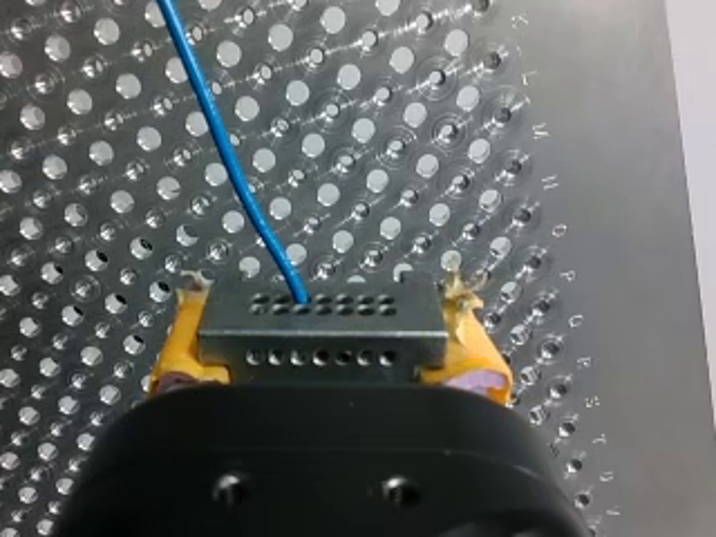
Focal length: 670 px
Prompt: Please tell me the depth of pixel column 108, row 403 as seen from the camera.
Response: 29.9 cm.

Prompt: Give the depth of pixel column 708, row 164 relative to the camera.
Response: 26.9 cm.

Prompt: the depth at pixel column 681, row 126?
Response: 26.3 cm.

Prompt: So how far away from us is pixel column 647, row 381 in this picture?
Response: 29.8 cm.

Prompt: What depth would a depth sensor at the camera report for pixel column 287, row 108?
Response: 25.6 cm.

